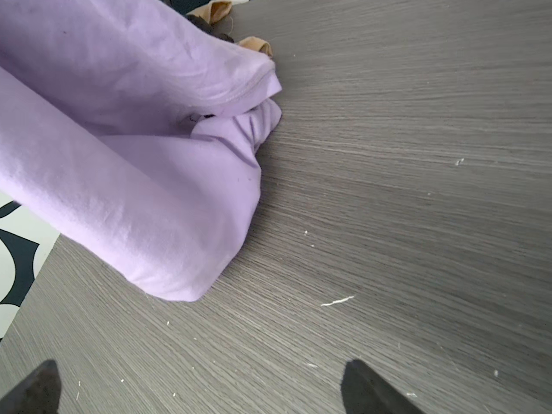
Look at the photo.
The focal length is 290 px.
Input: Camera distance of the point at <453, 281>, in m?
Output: 0.208 m.
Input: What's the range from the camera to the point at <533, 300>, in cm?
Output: 19.3 cm.
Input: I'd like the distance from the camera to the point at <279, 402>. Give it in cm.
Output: 21.1 cm.
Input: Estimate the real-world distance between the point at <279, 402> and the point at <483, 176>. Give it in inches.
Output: 7.8 in.
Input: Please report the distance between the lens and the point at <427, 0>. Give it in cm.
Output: 30.5 cm.
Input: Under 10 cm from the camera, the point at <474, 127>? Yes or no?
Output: No.
